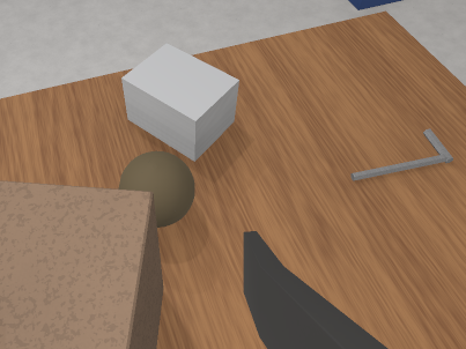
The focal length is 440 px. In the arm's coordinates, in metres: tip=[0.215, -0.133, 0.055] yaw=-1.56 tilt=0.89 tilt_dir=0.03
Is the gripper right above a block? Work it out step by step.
Block: pixel (180, 99)
Spot straight below the gripper: (115, 278)
Offset right in the picture ~ 0.027 m
Offset up in the picture ~ 0.136 m
Picture right, in the arm's axes = (cos(yaw), sin(yaw)) = (cos(-1.56), sin(-1.56)) = (0.011, -1.000)
Picture up, in the arm's axes = (-sin(yaw), cos(yaw)) = (1.000, 0.011)
Move = offset right * picture right + offset up * picture up = 0.027 * (0.011, -1.000) + 0.136 * (1.000, 0.011) = (0.136, -0.026) m
Target = tip + move = (0.215, -0.133) + (0.136, -0.026) = (0.351, -0.159) m
Length of the move = sqrt(0.136**2 + (-0.026)**2) = 0.138 m
Lined up (within 0.02 m)? 0.138 >= 0.02, so no
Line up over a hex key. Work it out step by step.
Hex key: pixel (411, 164)
Spot straight below the gripper: (115, 278)
Offset right in the picture ~ 0.169 m
Offset up in the picture ~ 0.104 m
Picture right, in the arm's axes = (cos(yaw), sin(yaw)) = (cos(-1.56), sin(-1.56)) = (0.011, -1.000)
Picture up, in the arm's axes = (-sin(yaw), cos(yaw)) = (1.000, 0.011)
Move = offset right * picture right + offset up * picture up = 0.169 * (0.011, -1.000) + 0.104 * (1.000, 0.011) = (0.106, -0.168) m
Target = tip + move = (0.215, -0.133) + (0.106, -0.168) = (0.321, -0.301) m
Length of the move = sqrt(0.106**2 + (-0.168)**2) = 0.199 m
Lined up before the move (within 0.02 m)? 0.199 >= 0.02, so no
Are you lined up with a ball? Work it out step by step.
Ball: pixel (164, 184)
Spot straight below the gripper: (115, 278)
Offset right in the picture ~ 0.016 m
Offset up in the picture ~ 0.073 m
Picture right, in the arm's axes = (cos(yaw), sin(yaw)) = (cos(-1.56), sin(-1.56)) = (0.011, -1.000)
Picture up, in the arm's axes = (-sin(yaw), cos(yaw)) = (1.000, 0.011)
Move = offset right * picture right + offset up * picture up = 0.016 * (0.011, -1.000) + 0.073 * (1.000, 0.011) = (0.073, -0.015) m
Target = tip + move = (0.215, -0.133) + (0.073, -0.015) = (0.288, -0.148) m
Length of the move = sqrt(0.073**2 + (-0.015)**2) = 0.075 m
Lined up (within 0.02 m)? 0.075 >= 0.02, so no
